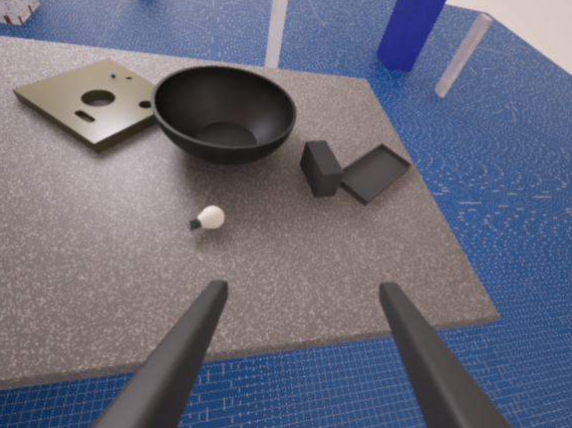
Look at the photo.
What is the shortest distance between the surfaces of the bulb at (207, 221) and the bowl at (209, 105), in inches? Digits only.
2.5
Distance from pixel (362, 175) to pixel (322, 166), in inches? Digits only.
4.3
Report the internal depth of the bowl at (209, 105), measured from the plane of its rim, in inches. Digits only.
2.8
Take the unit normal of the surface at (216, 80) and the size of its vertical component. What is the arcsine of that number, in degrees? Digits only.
19
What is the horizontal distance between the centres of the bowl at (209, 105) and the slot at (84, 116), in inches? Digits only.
7.9
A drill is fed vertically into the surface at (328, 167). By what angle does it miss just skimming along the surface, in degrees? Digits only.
90
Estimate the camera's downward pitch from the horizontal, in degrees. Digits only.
52
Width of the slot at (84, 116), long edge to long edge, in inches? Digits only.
0.5
